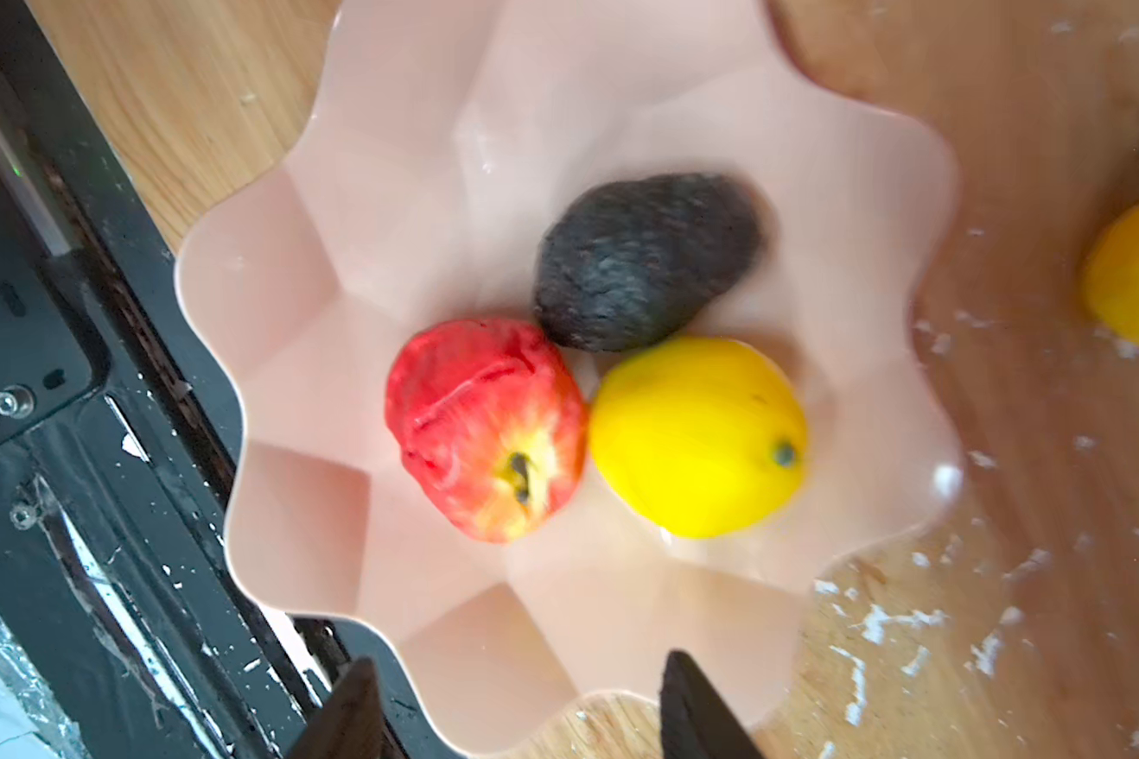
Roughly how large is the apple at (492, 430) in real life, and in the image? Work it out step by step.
True size: about 7.2 cm
Opposite edges: (439, 323), (539, 524)
Size in the image = sqrt((539 - 439)^2 + (524 - 323)^2) = 225 px
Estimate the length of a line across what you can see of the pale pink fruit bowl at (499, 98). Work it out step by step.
True size: about 23.2 cm
Opposite edges: (238, 390), (912, 294)
Size in the image = sqrt((912 - 238)^2 + (390 - 294)^2) = 681 px
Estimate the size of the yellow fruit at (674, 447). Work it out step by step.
True size: about 6.2 cm
Opposite edges: (607, 481), (792, 391)
Size in the image = sqrt((792 - 607)^2 + (481 - 391)^2) = 206 px
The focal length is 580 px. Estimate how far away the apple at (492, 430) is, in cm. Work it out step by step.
Distance = focal length * true size / size in the image = 580 * 7.2 / 225 = 18.6 cm
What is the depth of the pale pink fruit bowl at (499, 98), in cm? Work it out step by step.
Distance = focal length * true size / size in the image = 580 * 23.2 / 681 = 19.8 cm
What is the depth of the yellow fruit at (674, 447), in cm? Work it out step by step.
Distance = focal length * true size / size in the image = 580 * 6.2 / 206 = 17.5 cm
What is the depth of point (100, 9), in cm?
23.5
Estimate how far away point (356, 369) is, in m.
0.226
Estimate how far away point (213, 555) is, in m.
0.268
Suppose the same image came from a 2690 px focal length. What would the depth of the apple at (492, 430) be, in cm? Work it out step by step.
Distance = focal length * true size / size in the image = 2690 * 7.2 / 225 = 86.1 cm
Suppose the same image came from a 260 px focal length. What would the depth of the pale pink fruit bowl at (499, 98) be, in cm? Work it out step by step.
Distance = focal length * true size / size in the image = 260 * 23.2 / 681 = 8.9 cm
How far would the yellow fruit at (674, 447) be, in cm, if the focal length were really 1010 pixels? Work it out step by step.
Distance = focal length * true size / size in the image = 1010 * 6.2 / 206 = 30.4 cm
